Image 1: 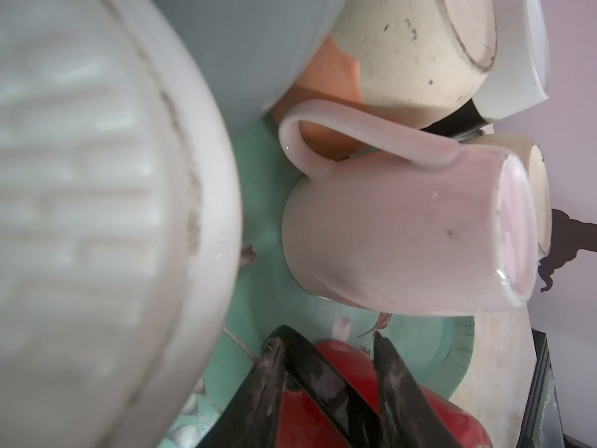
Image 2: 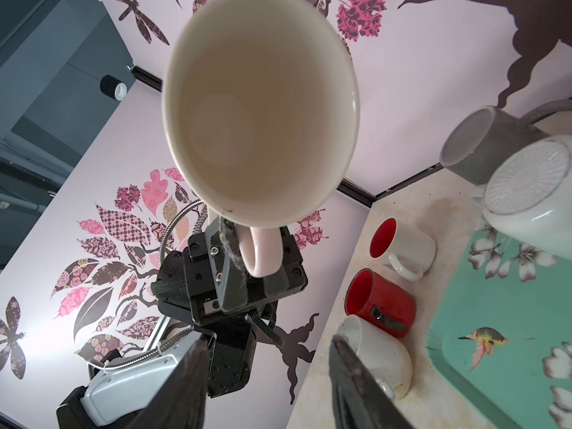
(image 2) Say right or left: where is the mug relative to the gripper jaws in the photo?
Right.
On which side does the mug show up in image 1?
Right.
